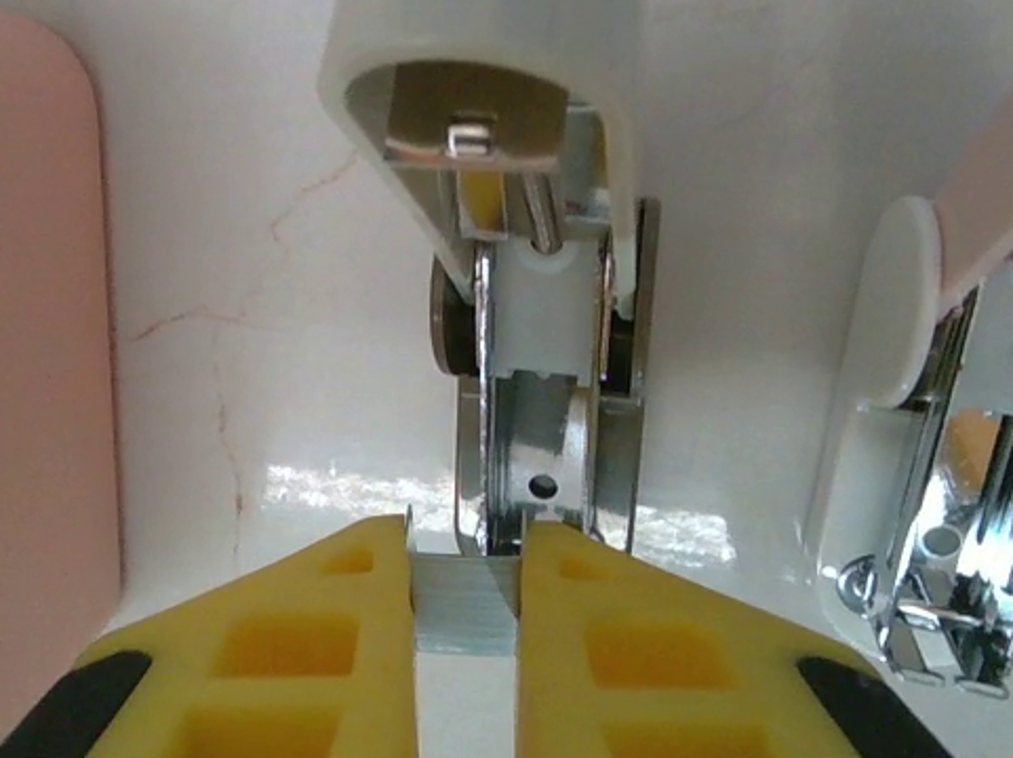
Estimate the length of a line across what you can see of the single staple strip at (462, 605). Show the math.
Actual span ~ 1.0 cm
Endpoints: (460, 653), (466, 556)
Span in pixels = sqrt((466 - 460)**2 + (653 - 556)**2) = 97 px
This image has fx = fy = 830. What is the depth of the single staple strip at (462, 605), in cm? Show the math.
Depth = focal length * actual span / span in pixels = 830 * 1.0 / 97 = 8.6 cm
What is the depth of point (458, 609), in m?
0.09
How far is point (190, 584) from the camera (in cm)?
15.2
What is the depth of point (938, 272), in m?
0.09
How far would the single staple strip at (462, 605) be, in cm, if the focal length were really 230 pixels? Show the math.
Depth = focal length * actual span / span in pixels = 230 * 1.0 / 97 = 2.4 cm
